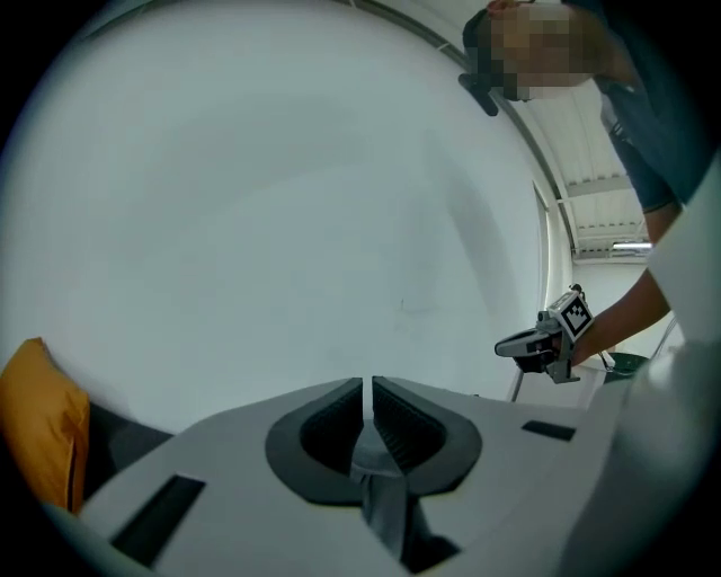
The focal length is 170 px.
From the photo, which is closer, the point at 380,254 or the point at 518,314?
the point at 380,254

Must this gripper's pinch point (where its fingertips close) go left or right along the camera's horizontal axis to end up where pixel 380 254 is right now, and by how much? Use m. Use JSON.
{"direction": "right", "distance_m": 0.031}

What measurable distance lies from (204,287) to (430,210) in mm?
585

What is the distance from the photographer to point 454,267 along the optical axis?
48.7cm

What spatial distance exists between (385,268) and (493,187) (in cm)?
69.7

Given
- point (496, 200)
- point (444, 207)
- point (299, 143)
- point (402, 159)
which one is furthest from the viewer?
point (496, 200)

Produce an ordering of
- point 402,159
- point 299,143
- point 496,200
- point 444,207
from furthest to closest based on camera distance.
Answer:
point 496,200, point 444,207, point 402,159, point 299,143

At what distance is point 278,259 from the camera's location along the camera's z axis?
0.316 metres

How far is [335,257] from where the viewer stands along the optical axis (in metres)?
0.349

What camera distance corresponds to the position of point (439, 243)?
0.458 metres

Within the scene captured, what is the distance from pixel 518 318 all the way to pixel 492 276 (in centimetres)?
29.0

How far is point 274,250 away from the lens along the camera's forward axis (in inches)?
12.35

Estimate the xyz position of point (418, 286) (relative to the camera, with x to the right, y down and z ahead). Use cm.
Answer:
(14.4, -0.7, 43.2)

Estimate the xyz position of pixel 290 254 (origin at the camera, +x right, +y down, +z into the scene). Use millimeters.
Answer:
(-147, -71, 323)

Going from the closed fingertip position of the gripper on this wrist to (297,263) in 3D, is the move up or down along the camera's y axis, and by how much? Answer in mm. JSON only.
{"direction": "up", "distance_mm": 106}

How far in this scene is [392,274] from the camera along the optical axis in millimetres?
399

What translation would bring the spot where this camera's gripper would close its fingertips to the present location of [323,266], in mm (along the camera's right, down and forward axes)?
(-89, -100, 233)

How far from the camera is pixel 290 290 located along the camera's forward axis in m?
0.324

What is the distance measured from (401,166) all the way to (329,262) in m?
0.335

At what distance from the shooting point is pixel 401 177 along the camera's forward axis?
400mm

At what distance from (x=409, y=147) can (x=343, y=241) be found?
373 millimetres

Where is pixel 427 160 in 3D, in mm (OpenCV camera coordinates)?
(197, -396, 431)

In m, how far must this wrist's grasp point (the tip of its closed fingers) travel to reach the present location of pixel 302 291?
0.262

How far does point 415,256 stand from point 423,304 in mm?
130

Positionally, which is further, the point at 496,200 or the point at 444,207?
the point at 496,200

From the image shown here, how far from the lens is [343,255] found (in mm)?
354

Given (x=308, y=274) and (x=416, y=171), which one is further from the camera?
(x=416, y=171)
